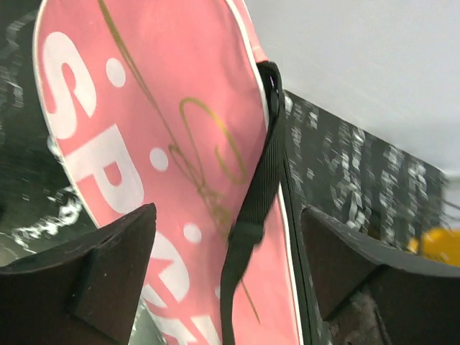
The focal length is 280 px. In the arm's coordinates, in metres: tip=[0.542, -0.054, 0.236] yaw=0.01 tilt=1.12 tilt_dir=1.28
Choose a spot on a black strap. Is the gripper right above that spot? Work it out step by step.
Black strap: at (246, 233)
Going straight down, the gripper lands at: (132, 216)
Error right in the image ≈ 0.026 m
Error up in the image ≈ -0.013 m
Image right, in the arm's axes = (cos(yaw), sin(yaw)) = (cos(0.01), sin(0.01)) = (1.000, 0.010)
Image up, in the arm's axes = (-sin(yaw), cos(yaw)) = (-0.010, 1.000)
Move = error right * image right + error up * image up = 0.026 * (1.000, 0.010) + (-0.013) * (-0.010, 1.000) = (0.026, -0.013) m
Goal = tip + move = (0.542, -0.054) + (0.026, -0.013) = (0.568, -0.067) m
Length of the move = sqrt(0.026^2 + (-0.013)^2) = 0.029 m
Lined up (within 0.02 m)? 0.029 >= 0.02, so no
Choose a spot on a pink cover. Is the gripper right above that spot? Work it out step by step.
Pink cover: at (155, 72)
Going straight down, the gripper lands at: (132, 216)
Error right in the image ≈ -0.031 m, after correcting for the viewing angle (in raw pixels, the point is right of the landing spot)
Error up in the image ≈ 0.092 m
Image right, in the arm's axes = (cos(yaw), sin(yaw)) = (cos(0.01), sin(0.01)) = (1.000, 0.010)
Image up, in the arm's axes = (-sin(yaw), cos(yaw)) = (-0.010, 1.000)
Move = error right * image right + error up * image up = -0.031 * (1.000, 0.010) + 0.092 * (-0.010, 1.000) = (-0.032, 0.092) m
Goal = tip + move = (0.542, -0.054) + (-0.032, 0.092) = (0.510, 0.038) m
Length of the move = sqrt((-0.032)^2 + 0.092^2) = 0.097 m
Lined up (within 0.02 m)? 0.097 >= 0.02, so no
